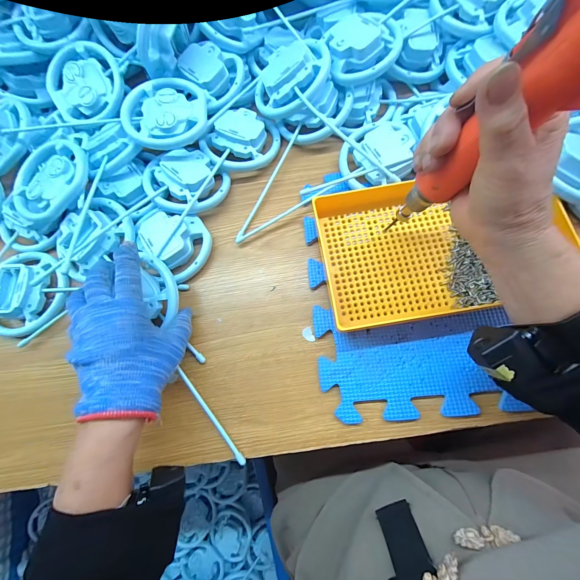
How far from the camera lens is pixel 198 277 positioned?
1.140 feet

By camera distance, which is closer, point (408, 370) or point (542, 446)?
point (408, 370)

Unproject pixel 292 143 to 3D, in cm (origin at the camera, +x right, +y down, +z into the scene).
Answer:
(0.4, -19.5, 37.7)

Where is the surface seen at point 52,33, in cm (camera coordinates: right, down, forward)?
(-33.5, -36.1, 40.0)

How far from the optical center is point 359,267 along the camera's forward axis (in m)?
0.31

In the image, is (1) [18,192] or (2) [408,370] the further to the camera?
(1) [18,192]

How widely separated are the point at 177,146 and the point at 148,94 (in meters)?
0.08

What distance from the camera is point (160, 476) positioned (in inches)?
9.83

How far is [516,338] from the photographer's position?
20.4cm

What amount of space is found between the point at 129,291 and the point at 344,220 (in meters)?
0.24

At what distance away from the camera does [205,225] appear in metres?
0.36

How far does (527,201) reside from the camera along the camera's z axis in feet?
0.59

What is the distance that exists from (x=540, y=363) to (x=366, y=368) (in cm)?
13.5

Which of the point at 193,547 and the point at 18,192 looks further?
the point at 193,547

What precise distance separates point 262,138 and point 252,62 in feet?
0.45

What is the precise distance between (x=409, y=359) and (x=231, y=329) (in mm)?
192

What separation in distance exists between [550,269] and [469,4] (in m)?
0.36

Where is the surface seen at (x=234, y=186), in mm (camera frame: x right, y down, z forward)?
(-74, -140, 382)

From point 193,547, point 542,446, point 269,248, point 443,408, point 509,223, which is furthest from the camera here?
point 193,547

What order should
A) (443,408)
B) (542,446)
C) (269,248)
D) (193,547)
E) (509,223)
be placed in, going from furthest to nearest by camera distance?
(193,547), (542,446), (269,248), (443,408), (509,223)

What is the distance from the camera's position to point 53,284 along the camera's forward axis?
35.6 cm

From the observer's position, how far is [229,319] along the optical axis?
1.076 ft

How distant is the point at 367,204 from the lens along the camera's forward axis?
13.24 inches
